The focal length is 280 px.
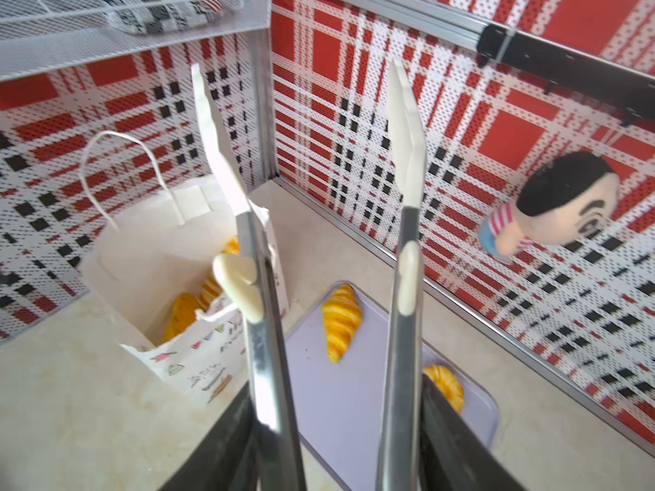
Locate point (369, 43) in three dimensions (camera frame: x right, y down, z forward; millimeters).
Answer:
(73, -323, 464)

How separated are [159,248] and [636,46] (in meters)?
0.620

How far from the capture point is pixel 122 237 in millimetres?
348

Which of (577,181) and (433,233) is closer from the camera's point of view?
(577,181)

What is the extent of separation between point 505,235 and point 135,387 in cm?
62.0

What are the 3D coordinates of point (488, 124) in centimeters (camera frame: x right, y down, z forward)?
(25.2, -17.6, 42.1)

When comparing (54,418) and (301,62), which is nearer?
(54,418)

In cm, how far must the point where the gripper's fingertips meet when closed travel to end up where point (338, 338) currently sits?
43.6

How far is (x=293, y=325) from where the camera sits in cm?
55.6

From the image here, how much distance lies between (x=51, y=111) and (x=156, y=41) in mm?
192

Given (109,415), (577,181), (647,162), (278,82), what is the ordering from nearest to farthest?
(577,181)
(647,162)
(109,415)
(278,82)

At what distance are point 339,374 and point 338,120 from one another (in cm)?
48.5

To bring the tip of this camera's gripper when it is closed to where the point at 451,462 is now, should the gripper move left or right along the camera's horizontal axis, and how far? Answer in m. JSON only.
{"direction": "right", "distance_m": 0.026}

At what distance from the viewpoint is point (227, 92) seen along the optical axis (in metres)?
0.615

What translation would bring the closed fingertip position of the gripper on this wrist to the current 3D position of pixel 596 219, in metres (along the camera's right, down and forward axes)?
(0.308, -0.078, 0.213)

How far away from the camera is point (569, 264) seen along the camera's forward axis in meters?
0.464

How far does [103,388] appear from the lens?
459 millimetres

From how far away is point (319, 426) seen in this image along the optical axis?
1.487 feet

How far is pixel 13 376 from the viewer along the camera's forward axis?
1.498 ft

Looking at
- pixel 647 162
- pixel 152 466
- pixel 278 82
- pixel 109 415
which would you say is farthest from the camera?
pixel 278 82

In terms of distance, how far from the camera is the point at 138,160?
21.56 inches

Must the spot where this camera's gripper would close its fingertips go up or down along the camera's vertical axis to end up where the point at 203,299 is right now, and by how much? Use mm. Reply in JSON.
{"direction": "down", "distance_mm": 38}

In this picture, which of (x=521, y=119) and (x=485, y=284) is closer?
(x=521, y=119)

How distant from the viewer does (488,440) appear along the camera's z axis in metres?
0.469

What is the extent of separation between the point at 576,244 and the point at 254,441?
0.565 metres

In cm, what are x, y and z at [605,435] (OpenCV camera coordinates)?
(51.2, 32.6, 49.7)

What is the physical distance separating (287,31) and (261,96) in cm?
15.4
